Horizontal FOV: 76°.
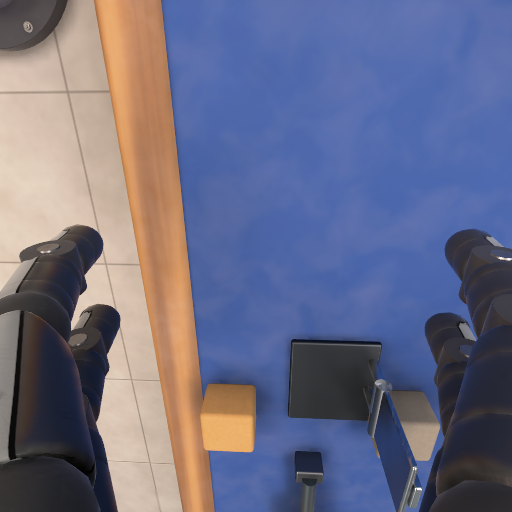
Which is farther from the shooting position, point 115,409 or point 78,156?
point 115,409

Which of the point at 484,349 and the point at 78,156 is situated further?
the point at 78,156

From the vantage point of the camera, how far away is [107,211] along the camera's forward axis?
46.73 inches

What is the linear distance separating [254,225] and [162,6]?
7.37 inches

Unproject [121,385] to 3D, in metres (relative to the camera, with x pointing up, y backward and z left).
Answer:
(-0.610, -1.549, 0.634)

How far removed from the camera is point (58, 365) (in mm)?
61

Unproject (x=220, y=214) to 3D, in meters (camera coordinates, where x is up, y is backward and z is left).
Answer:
(0.040, -0.314, 0.034)

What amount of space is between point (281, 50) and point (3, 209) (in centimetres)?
134.2

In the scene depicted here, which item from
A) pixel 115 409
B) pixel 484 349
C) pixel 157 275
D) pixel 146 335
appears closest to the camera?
pixel 484 349

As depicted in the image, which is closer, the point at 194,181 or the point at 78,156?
the point at 194,181

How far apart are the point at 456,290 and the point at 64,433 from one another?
0.368 metres

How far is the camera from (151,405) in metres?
1.594

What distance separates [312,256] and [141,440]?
180.2 centimetres

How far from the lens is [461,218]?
30.3 centimetres

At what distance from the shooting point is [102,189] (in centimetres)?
115.3

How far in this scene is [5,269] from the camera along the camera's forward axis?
51.76 inches

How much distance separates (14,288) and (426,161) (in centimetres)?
30.3

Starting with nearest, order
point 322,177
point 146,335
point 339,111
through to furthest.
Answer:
1. point 339,111
2. point 322,177
3. point 146,335

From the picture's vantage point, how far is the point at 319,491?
485mm

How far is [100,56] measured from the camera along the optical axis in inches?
38.65

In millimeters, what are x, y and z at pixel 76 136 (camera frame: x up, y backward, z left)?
(394, -1083, 591)

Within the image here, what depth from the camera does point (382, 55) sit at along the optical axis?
0.253 m

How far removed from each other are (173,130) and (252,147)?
0.075 meters
